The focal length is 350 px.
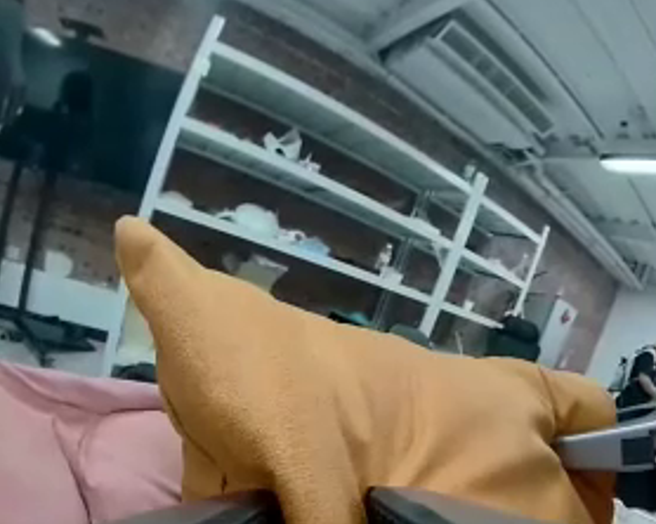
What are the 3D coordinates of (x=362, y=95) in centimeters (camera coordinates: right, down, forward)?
(26.9, -131.7, 272.5)

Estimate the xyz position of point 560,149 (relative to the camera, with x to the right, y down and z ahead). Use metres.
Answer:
(2.191, -1.117, 3.038)

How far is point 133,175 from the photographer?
5.798 ft

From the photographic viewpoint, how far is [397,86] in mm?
2699

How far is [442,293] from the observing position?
2.50 metres

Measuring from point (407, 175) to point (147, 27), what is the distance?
2.10m

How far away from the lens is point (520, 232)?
9.399 ft

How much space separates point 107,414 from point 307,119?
7.567ft

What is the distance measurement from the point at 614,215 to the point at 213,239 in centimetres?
476.5

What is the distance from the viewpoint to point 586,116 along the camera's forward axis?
2.51 m

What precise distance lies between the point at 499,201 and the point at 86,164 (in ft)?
11.72

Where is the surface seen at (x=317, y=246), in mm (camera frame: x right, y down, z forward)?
(-63, -94, 2136)

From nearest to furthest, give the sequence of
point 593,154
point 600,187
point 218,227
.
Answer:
point 218,227 → point 593,154 → point 600,187

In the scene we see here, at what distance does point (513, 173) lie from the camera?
3.32m

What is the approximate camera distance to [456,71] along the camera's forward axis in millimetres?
2344

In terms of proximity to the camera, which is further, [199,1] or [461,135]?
[461,135]

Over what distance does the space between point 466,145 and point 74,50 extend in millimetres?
3122

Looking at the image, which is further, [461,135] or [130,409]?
[461,135]

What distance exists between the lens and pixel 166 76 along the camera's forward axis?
1705mm

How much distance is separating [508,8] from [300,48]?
4.667ft

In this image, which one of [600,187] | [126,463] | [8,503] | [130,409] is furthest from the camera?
[600,187]

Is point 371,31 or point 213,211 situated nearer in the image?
point 213,211

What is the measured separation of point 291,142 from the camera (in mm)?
2135
